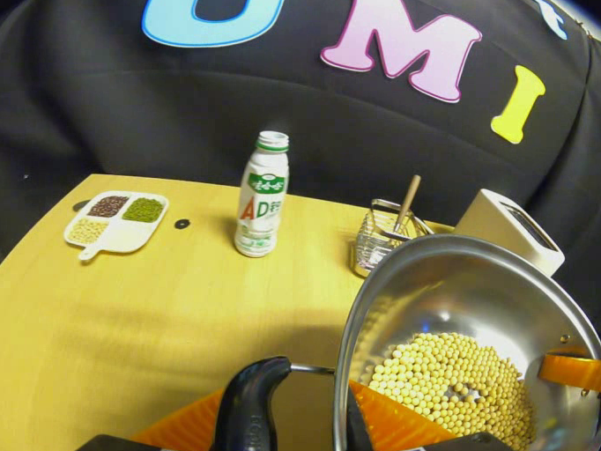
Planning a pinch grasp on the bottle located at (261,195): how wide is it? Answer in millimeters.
Roughly 58 millimeters.
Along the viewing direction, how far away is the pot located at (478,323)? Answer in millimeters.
Roughly 224 millimeters.
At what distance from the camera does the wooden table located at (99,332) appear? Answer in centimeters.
About 27.1 centimeters from the camera.
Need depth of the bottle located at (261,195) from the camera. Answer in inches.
Around 13.9 inches.
